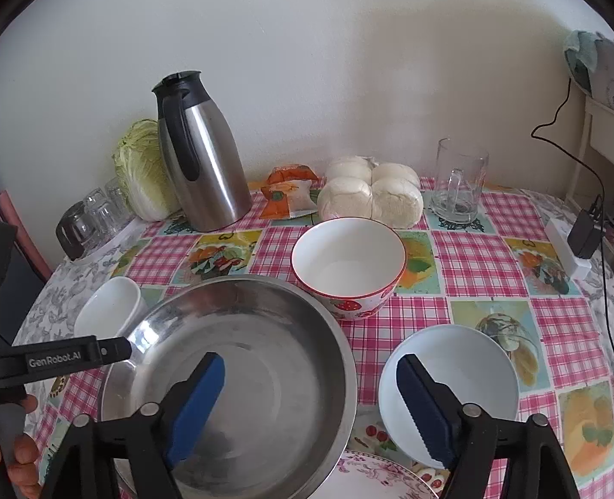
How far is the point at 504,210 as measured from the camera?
0.379 metres

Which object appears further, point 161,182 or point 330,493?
point 161,182

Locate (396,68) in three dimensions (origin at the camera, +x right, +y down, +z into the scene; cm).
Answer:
(16.3, -34.6, 38.7)

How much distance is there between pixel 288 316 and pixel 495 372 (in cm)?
18.9

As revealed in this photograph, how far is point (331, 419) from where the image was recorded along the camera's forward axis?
0.503 feet

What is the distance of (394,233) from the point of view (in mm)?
266

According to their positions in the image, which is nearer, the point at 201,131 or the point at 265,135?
the point at 201,131

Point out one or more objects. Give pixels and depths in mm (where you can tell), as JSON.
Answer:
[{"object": "orange packet", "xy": [291, 192], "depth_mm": 403}, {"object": "large steel basin", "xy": [235, 393], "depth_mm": 193}, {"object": "pale blue bowl", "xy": [454, 385]}, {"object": "steel thermos", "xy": [201, 153]}, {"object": "glass mug", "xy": [458, 179]}, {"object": "strawberry bowl", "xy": [349, 269], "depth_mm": 312}]

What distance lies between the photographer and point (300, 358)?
0.702ft

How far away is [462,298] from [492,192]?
0.293m

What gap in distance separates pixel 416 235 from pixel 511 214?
219 millimetres

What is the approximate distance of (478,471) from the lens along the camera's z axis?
3.5 centimetres

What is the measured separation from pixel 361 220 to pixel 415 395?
8.98 inches

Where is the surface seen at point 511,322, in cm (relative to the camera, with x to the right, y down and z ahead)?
(23.2, 7.3, 22.4)

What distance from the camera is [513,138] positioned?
40.7 cm

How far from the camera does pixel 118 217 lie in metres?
0.493

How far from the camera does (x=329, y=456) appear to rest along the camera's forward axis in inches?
4.70

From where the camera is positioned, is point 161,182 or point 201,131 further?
point 161,182
